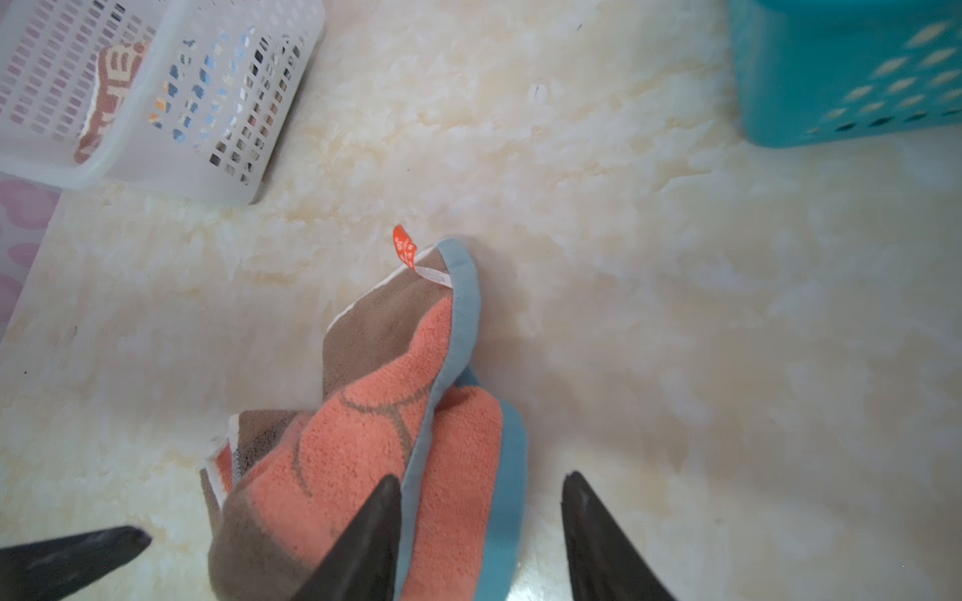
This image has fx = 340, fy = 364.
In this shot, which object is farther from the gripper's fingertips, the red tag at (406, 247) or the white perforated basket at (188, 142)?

The white perforated basket

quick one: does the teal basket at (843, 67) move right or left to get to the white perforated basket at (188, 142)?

Left

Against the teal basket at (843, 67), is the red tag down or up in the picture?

Down

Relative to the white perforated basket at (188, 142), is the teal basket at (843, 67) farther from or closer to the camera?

Closer

